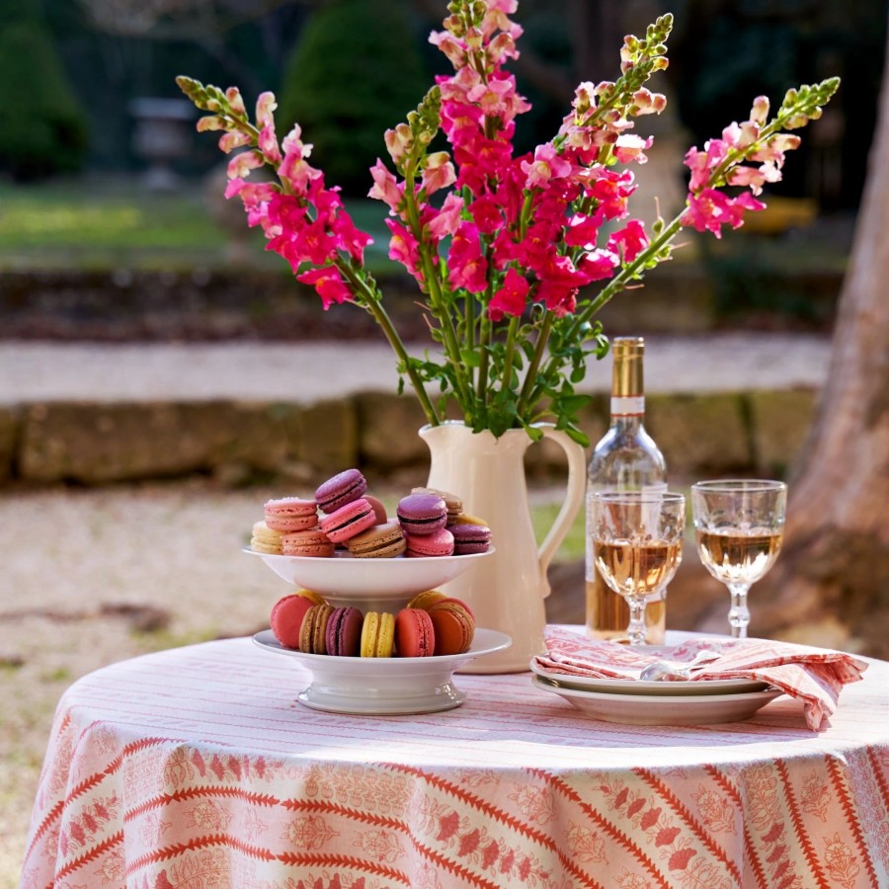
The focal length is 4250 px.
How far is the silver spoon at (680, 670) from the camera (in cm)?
366.7
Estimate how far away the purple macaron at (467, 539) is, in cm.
371.0
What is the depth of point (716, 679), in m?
3.693
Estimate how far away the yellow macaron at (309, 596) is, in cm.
370.8
